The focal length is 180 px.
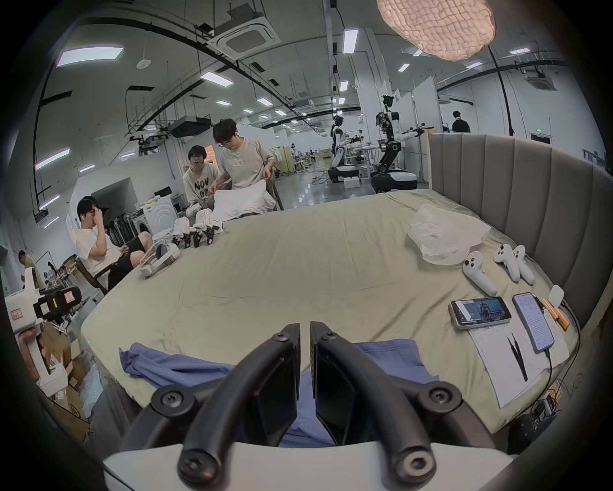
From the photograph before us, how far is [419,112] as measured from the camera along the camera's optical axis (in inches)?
83.73

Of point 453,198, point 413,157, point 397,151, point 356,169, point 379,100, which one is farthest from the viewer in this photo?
point 379,100

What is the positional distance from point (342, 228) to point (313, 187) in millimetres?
3702

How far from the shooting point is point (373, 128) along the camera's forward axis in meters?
4.532

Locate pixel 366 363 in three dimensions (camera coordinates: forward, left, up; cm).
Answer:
(6.2, -2.4, -4.8)

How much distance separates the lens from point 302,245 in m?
0.654

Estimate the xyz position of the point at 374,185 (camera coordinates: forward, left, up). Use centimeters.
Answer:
(245.2, -99.5, 88.9)

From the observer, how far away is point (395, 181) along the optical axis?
2223mm

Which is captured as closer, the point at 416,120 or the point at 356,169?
the point at 416,120

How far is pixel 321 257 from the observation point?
560 millimetres

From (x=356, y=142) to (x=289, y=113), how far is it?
4.084 meters

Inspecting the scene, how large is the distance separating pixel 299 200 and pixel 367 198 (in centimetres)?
249.1

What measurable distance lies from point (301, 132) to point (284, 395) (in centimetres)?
774.2

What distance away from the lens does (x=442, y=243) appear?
403 millimetres

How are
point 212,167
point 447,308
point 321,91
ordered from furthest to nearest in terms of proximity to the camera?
point 321,91 → point 212,167 → point 447,308

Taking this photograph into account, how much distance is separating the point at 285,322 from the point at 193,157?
1.995 m

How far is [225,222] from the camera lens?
1.191m

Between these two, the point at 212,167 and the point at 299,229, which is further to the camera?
the point at 212,167

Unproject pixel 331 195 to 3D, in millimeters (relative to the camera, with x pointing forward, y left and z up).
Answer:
(3171, -452, 908)

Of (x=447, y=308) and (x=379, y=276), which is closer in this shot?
(x=447, y=308)

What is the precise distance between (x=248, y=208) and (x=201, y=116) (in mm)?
7343

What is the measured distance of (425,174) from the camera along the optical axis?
8.842ft

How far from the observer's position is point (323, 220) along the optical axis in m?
0.818
